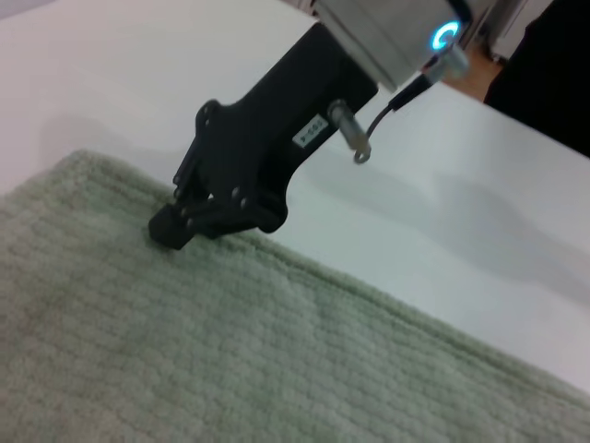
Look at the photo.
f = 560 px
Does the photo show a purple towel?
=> no
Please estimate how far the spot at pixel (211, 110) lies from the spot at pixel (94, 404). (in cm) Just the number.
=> 14.1
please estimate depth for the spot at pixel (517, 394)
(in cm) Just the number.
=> 30.1
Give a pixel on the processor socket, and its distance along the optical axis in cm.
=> not in view
